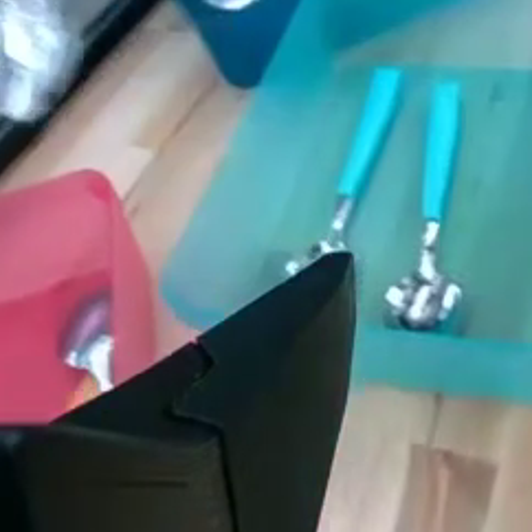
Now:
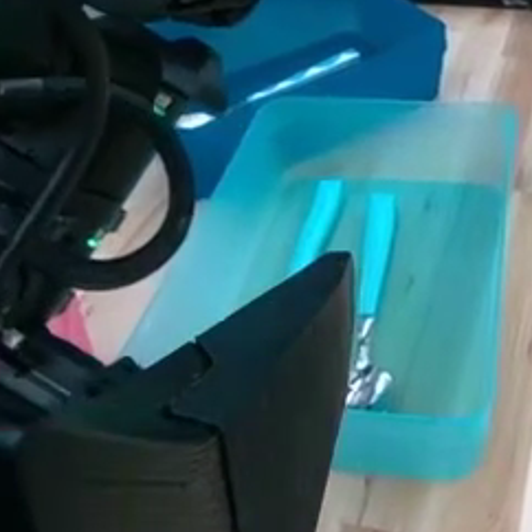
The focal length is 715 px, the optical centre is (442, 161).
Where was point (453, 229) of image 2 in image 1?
[524, 124]
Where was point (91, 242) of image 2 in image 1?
moved
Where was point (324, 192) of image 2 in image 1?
[380, 82]
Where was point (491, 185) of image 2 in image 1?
out of view
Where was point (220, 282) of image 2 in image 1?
[272, 181]
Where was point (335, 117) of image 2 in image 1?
out of view
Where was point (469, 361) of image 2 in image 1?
out of view
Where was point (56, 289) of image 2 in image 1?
moved
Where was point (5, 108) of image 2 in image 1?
moved
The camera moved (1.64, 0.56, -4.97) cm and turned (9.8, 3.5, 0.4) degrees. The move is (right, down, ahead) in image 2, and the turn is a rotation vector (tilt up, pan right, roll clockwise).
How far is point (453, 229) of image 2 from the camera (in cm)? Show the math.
Same point in image 1: (524, 124)
Lens distortion: small
With the camera's turn undone = (524, 124) rotated by (-9.8, -3.5, -0.4) degrees = (480, 246)
Shift in x = 480 − 453 = 27 px
Pixels from centre = 480 − 442 = 38 px
Depth = (focal length × move right − pixels from centre × move ahead) ÷ shift = (715 × 1.64 − 38 × (-4.97)) ÷ 27 = (1172.6 − (-188.86)) ÷ 27 = 1361.46 ÷ 27 = 50.4 cm
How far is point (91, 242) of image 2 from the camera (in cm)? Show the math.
Same point in image 1: it moved, so can't triangulate
Depth ≈ 26.7 cm
